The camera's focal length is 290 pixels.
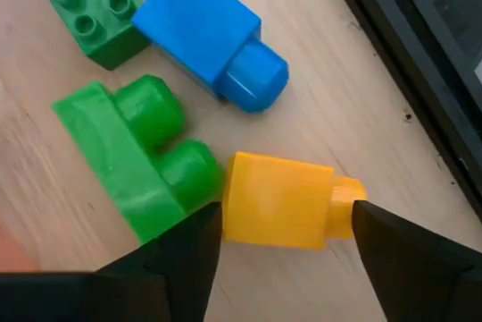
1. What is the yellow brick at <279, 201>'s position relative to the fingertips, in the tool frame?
left: 0.1 in; up: 0.3 in; back: 0.2 in
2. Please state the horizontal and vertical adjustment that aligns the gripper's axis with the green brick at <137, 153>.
left: 2.1 in; up: 0.9 in
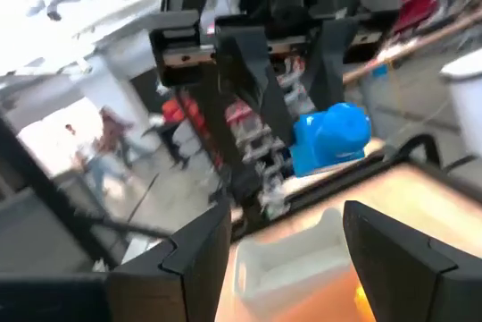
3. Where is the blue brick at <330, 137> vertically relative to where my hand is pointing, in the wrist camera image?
up: 0.6 in
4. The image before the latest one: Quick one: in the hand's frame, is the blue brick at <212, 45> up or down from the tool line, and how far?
up: 2.3 in
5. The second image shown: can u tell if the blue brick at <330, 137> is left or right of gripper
right
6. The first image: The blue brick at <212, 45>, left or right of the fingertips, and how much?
left: 1.1 in
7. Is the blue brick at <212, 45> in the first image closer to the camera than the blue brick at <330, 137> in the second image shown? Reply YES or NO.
YES
